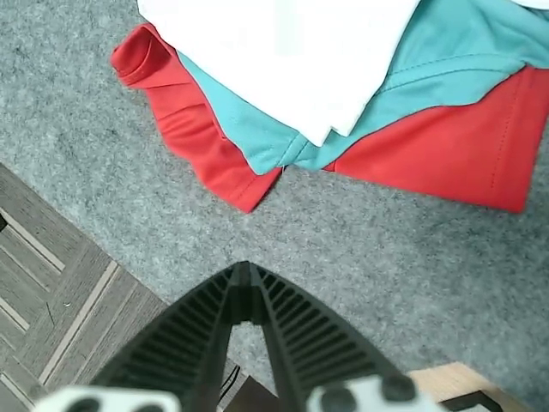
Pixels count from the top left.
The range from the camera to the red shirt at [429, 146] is 222 millimeters.
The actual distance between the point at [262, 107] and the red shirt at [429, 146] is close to 98 millimeters.
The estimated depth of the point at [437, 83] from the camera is 211 millimeters.
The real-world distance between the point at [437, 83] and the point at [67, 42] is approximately 262 millimeters.
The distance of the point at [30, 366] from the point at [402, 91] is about 1377 millimeters.
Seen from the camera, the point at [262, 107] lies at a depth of 204 millimeters.
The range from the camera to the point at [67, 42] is 290 millimeters.
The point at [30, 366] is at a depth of 1181 millimeters.
